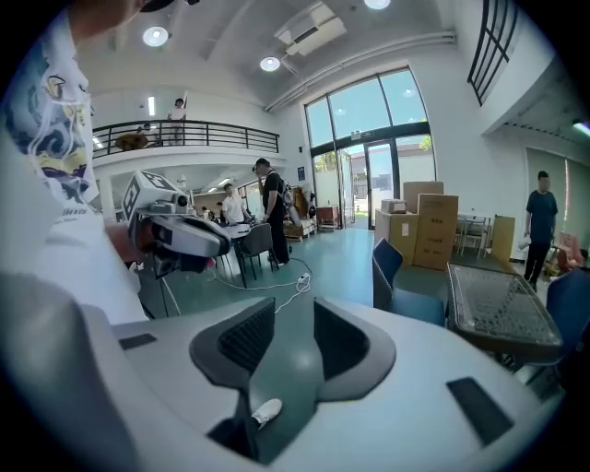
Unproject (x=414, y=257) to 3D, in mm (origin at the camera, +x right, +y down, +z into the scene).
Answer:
(1906, 408, 1791)

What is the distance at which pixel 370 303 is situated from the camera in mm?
1317

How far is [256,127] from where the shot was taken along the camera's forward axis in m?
4.23

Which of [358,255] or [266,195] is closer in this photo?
[266,195]

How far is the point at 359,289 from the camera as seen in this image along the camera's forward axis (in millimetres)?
1571

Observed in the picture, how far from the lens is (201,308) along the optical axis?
1.43m

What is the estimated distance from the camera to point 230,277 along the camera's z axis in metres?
2.18

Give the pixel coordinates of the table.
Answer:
[502, 317]

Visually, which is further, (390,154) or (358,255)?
(390,154)

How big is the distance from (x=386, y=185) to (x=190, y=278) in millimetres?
5106

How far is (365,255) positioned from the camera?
2.45m

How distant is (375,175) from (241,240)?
384.2cm

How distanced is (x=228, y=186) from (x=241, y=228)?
3.111 feet

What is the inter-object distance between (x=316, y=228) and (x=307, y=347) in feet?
12.75

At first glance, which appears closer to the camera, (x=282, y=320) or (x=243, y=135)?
(x=282, y=320)

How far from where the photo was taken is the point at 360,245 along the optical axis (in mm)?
2962

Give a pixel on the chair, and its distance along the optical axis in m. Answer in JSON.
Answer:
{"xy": [415, 306], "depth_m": 0.655}

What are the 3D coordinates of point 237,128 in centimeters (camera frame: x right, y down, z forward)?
(-187.3, -338.9, 373.5)

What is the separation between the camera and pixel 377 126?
2.95 m
